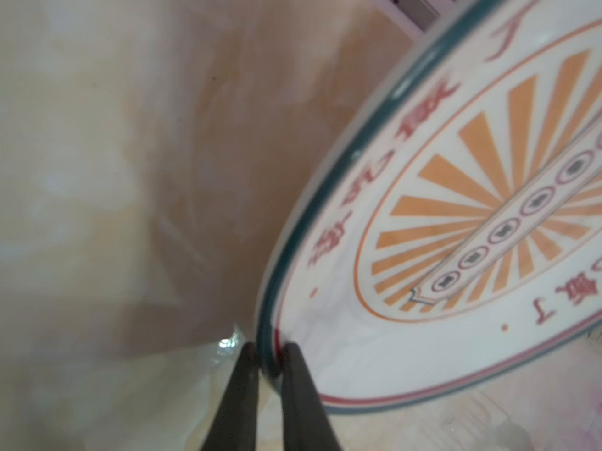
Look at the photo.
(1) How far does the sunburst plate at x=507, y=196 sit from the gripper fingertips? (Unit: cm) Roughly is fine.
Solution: The sunburst plate at x=507, y=196 sits 9 centimetres from the gripper's fingertips.
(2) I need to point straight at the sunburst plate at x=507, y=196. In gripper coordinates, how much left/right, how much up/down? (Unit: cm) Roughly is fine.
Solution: To center the sunburst plate at x=507, y=196 on the tool axis, the gripper moves 8 centimetres to the right and 4 centimetres up.
